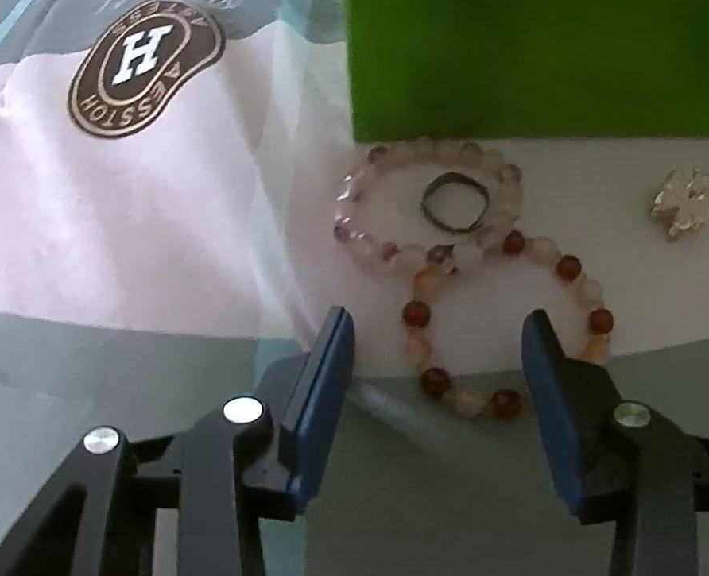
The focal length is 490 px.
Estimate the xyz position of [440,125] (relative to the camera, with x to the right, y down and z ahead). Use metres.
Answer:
(0.027, -0.052, 0.150)

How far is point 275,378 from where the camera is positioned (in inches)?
3.90

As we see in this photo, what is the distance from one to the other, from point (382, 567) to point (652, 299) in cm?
11.0

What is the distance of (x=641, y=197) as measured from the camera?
14.5 cm

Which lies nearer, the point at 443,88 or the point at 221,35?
the point at 443,88

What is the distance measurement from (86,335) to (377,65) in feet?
0.398

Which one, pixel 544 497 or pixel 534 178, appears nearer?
pixel 544 497

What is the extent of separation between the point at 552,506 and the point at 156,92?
0.194 m

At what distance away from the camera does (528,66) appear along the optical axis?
123mm

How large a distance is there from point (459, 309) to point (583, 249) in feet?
0.147

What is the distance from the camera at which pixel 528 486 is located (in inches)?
4.51

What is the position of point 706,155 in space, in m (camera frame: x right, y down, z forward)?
(0.136, -0.047, 0.149)

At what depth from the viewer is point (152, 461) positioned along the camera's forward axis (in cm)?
8.2

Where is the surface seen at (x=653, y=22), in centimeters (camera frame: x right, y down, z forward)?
(8.3, -7.2, 10.3)

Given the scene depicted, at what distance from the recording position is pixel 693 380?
12.0 centimetres

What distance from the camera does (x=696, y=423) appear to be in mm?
115

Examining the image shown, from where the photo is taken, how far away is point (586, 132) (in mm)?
151

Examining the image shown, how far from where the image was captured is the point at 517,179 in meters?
0.149

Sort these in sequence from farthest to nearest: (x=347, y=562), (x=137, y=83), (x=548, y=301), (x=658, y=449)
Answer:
(x=137, y=83) → (x=548, y=301) → (x=347, y=562) → (x=658, y=449)

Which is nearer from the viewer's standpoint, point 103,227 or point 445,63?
point 445,63

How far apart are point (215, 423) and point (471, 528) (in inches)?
2.79

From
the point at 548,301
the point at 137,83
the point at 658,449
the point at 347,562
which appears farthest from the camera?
the point at 137,83

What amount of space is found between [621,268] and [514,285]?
0.036 m
